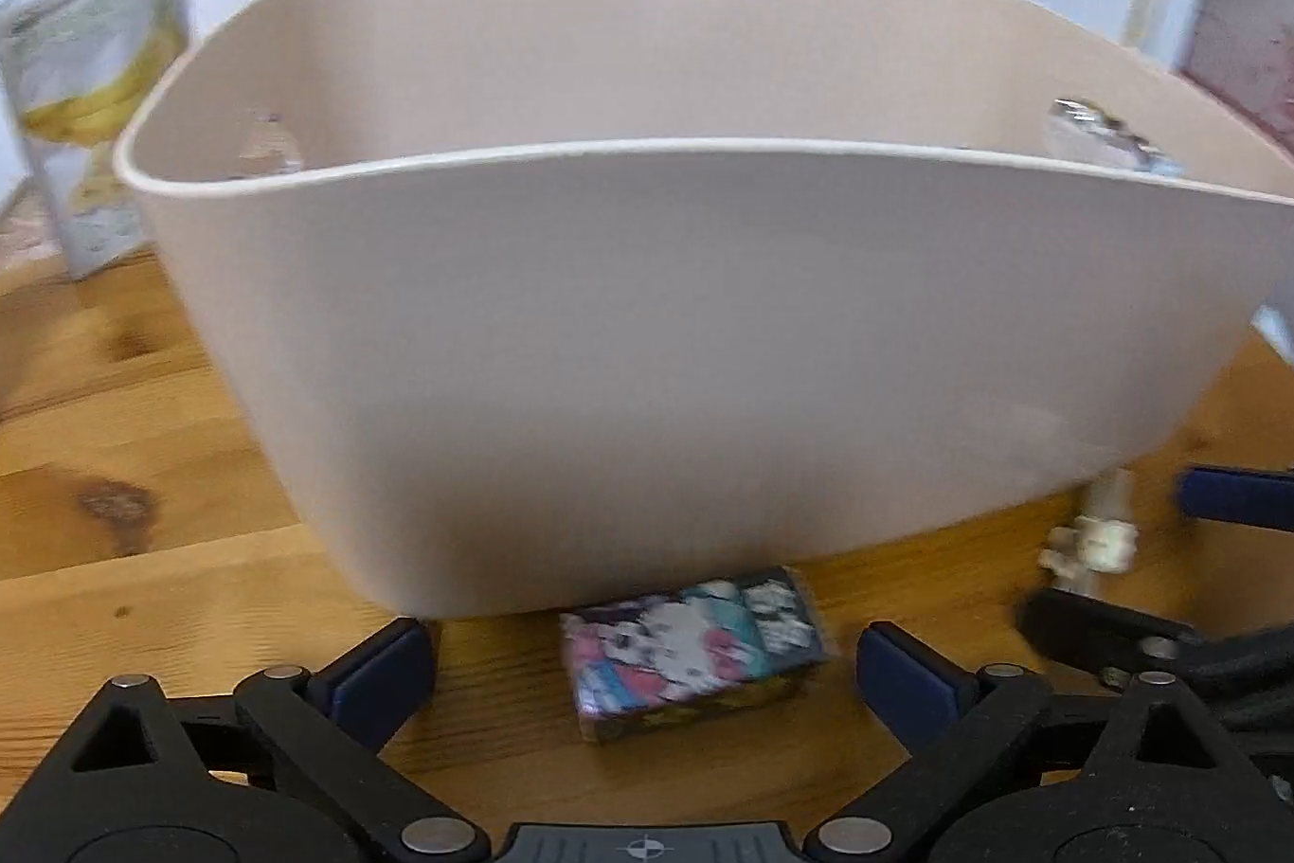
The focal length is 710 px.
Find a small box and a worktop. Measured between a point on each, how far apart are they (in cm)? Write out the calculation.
Small box: at (692, 663), depth ≈ 13.3 cm
Worktop: at (129, 628), depth ≈ 14.9 cm
Gap across the image ≈ 14.9 cm
Depth gap = 14.9 - 13.3 = 1.6 cm
Distance = sqrt(gap across the image^2 + depth gap^2) = sqrt(14.9^2 + 1.6^2) = 15.0 cm
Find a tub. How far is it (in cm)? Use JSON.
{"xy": [697, 372], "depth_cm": 10.1}
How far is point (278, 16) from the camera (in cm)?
15.9
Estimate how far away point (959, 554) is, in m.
0.18
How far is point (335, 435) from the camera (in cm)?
9.9
